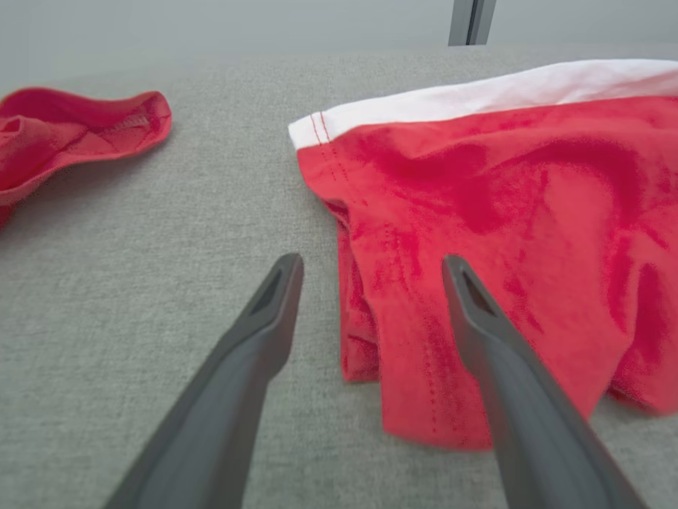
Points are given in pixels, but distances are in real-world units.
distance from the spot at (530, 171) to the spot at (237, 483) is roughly 13.1 centimetres
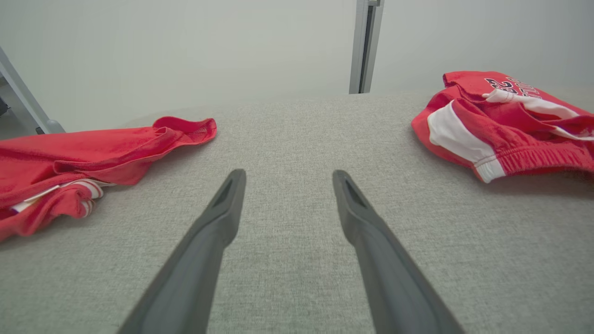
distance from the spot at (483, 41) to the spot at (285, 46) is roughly 52.9 centimetres
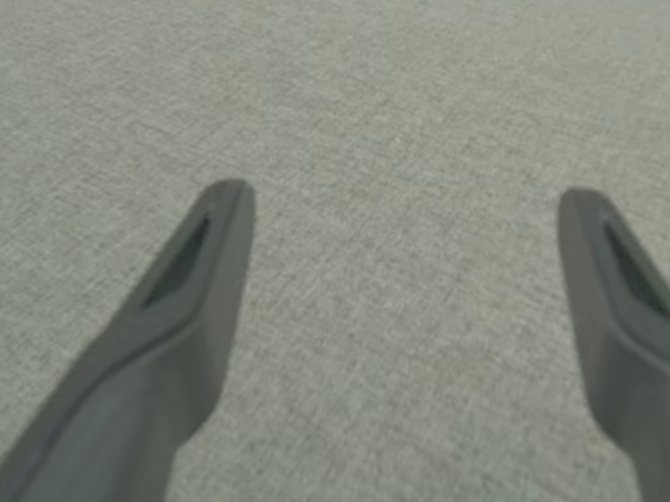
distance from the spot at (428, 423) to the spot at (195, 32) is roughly 17.8 centimetres
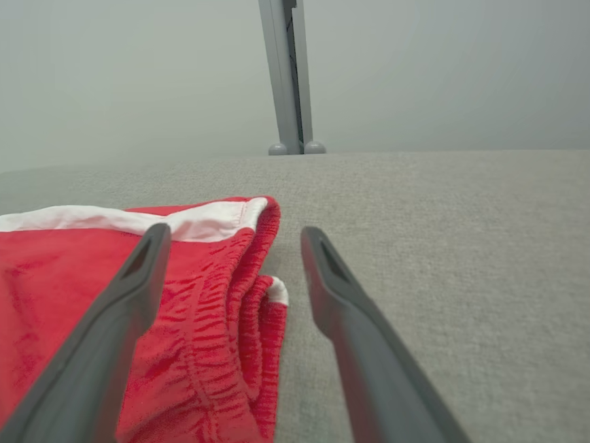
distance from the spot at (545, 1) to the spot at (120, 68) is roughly 66.7 centimetres
